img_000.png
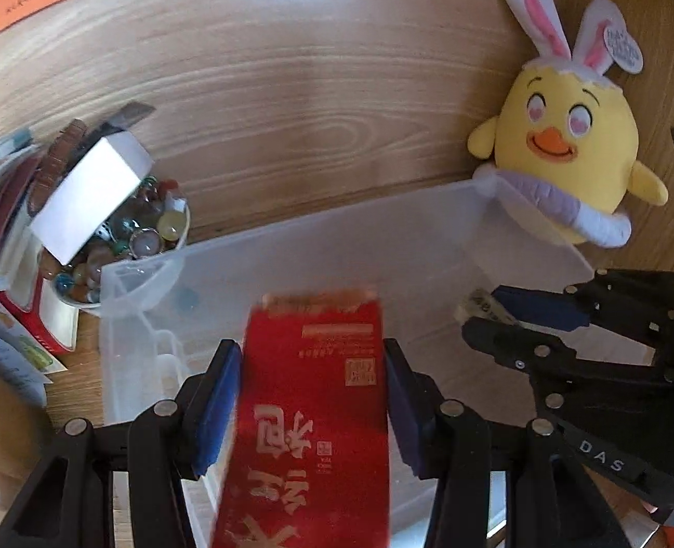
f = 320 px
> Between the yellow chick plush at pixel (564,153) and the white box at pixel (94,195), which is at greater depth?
yellow chick plush
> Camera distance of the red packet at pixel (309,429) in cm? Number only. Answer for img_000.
9.4
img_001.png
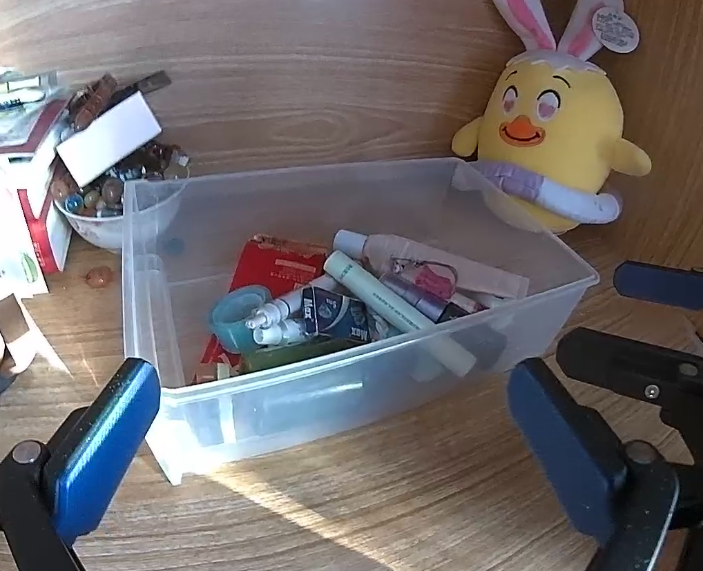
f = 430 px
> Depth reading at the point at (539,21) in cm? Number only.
32.8
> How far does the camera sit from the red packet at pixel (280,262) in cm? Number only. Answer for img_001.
27.0
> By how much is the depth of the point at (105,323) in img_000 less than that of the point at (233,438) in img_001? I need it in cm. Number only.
7.1
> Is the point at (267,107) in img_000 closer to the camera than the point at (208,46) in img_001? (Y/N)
Y
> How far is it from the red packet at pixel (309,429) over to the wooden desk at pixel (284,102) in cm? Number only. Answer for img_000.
21.2
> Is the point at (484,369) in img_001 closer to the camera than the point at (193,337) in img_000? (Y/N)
N
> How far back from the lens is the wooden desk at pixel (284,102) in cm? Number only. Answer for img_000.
20.9
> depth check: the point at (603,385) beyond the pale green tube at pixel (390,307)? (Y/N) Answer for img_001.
N
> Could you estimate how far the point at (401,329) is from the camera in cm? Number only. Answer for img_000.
20.4
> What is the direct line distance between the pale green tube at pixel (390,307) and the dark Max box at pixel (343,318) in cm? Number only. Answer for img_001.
3.0
